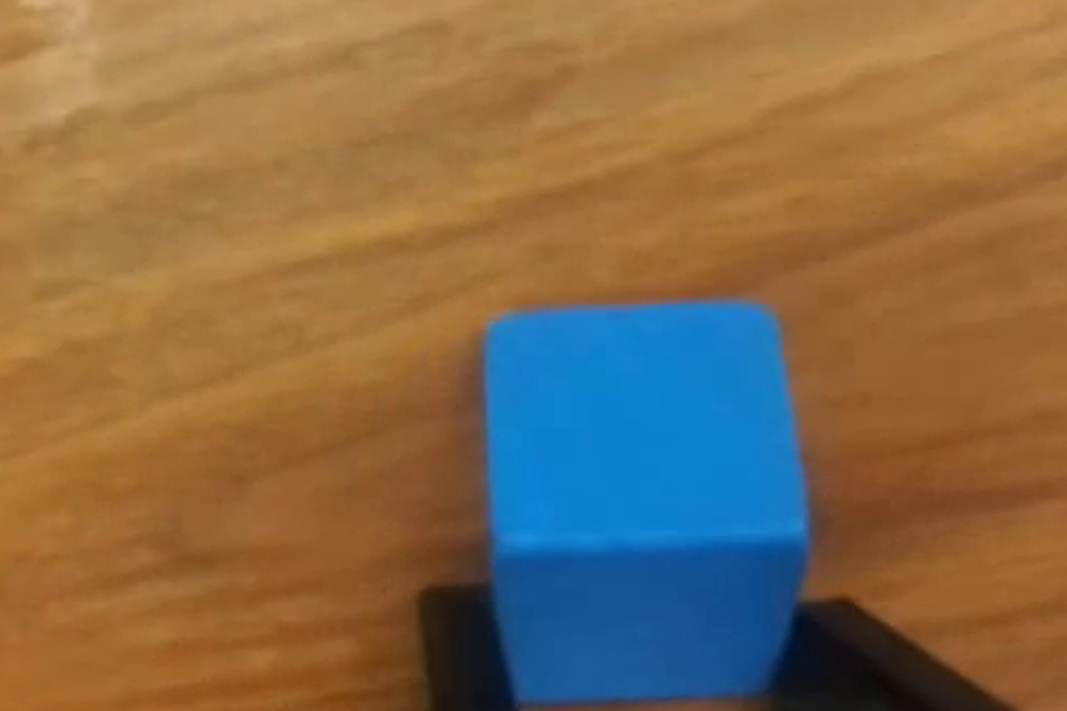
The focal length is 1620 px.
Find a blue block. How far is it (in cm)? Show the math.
Location: (645, 475)
Endpoints: (637, 306), (656, 699)
Size in pixels = sqrt((656 - 637)**2 + (699 - 306)**2) = 393 px
Physical size ~ 3.8 cm
Depth = focal length * physical size / size in pixels = 1620 * 3.8 / 393 = 15.7 cm
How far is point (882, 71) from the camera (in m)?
0.160
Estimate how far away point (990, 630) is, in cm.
16.8
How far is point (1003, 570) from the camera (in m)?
0.167
